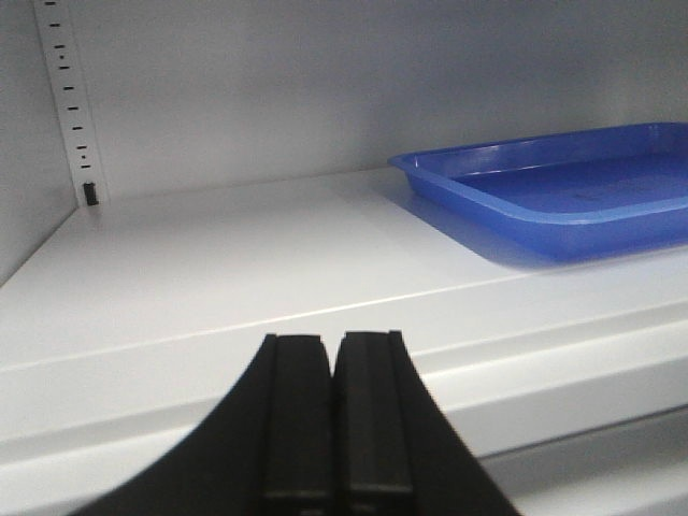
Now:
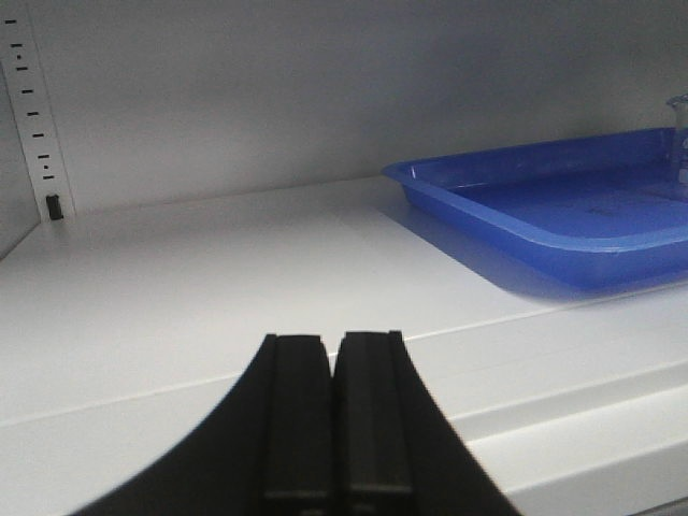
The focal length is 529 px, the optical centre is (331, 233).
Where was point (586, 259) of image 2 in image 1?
[557, 231]
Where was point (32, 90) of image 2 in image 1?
[73, 87]
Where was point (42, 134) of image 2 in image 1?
[81, 127]
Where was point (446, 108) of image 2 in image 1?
[450, 104]
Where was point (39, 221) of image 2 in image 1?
[77, 207]
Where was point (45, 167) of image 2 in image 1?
[83, 157]
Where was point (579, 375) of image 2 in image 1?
[542, 321]
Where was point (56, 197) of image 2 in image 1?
[92, 184]
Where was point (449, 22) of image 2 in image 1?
[453, 23]
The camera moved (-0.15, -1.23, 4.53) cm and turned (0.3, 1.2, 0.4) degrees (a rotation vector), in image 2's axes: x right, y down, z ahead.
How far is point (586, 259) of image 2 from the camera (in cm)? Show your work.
In image 1: (557, 231)
Lens distortion: small
Corrected for the turn = (557, 231) rotated by (-0.3, -1.2, -0.4) degrees = (544, 232)
Parallax in x = 544 - 586 = -42 px
Pixels from centre = 544 - 331 = 213 px
Depth = (focal length × move right - pixels from centre × move ahead) / parallax = (529 × (-0.15) - 213 × 4.53) / (-42) = (-79.35 - 964.89) / (-42) = -1044.24 / (-42) = 24.9 cm
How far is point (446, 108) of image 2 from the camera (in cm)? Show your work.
In image 1: (450, 104)
Lens distortion: small
Corrected for the turn = (450, 104) rotated by (-0.3, -1.2, -0.4) degrees = (437, 107)
Parallax in x = 437 - 446 = -9 px, too small to triangulate
Estimated depth ≈ 59.6 cm
